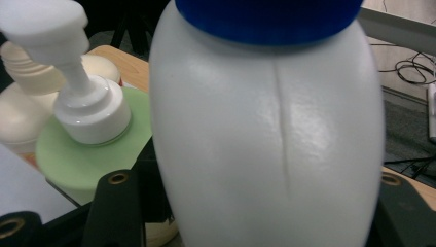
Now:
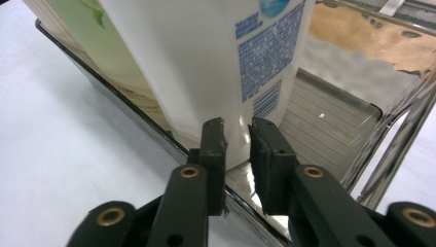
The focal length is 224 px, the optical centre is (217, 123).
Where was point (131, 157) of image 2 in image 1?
out of view
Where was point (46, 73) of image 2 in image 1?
[31, 195]
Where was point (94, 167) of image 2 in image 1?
out of view
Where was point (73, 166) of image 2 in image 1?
out of view
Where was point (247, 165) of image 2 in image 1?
out of view
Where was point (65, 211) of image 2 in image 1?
out of view
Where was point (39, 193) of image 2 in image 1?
out of view
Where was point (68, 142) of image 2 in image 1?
out of view
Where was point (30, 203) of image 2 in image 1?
out of view
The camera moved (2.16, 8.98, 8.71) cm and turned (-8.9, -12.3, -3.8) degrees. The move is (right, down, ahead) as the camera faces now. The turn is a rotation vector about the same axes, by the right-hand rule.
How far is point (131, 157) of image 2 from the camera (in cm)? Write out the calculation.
In image 1: out of view, so can't triangulate
Depth by eye: about 19.7 cm
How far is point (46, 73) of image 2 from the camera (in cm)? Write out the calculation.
In image 1: (31, 195)
Lens distortion: small
Without the rotation = (31, 195) rotated by (8.9, 12.3, 3.8) degrees = (102, 142)
Disparity in y = 142 - 73 = 69 px
Pixels from centre = 142 - 123 = 19 px
Depth = (focal length * move down - pixels from centre * move ahead) / disparity = (224 * 8.98 - 19 * 8.71) / 69 = (2011.52 - 165.49) / 69 = 1846.03 / 69 = 26.8 cm
